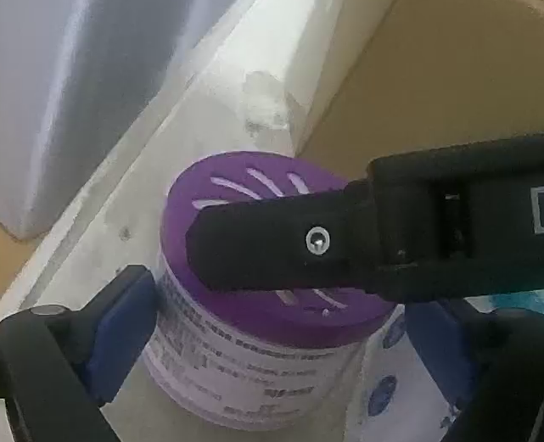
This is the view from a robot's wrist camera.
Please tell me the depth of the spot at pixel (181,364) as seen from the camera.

13.4 cm

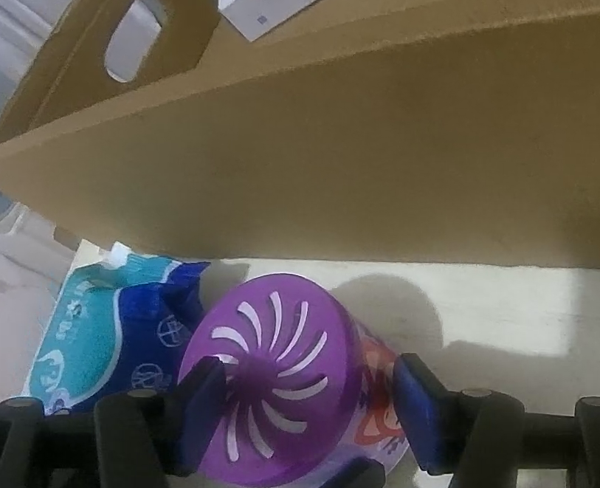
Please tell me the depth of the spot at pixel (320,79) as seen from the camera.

13.2 cm

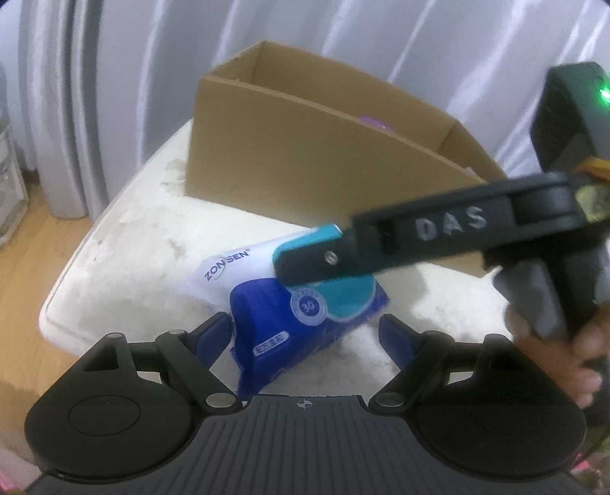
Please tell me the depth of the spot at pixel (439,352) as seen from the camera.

8.0 cm

